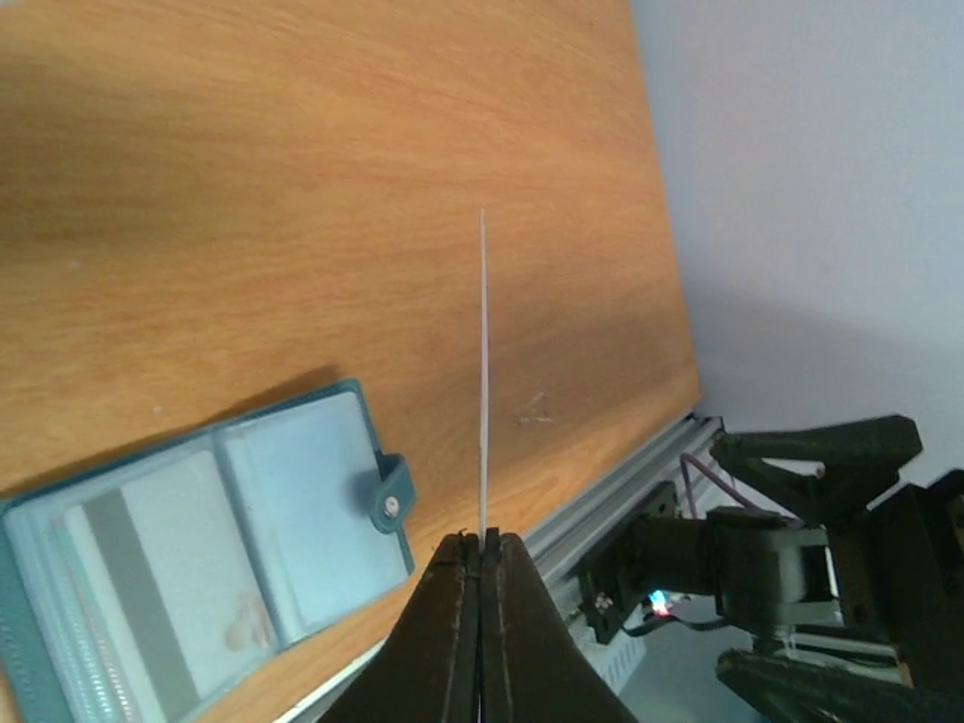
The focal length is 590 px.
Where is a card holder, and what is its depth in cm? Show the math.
Position in the image: (169, 568)
Endpoints: (162, 447), (245, 675)
Apparent span = √((245 − 162)² + (675 − 447)²) = 243 px
Real span ≈ 9.6 cm
Depth = focal length × real span / apparent span = 590 × 9.6 / 243 = 23.3 cm
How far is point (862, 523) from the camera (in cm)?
25.7
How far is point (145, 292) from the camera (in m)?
0.231
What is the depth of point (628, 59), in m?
0.679
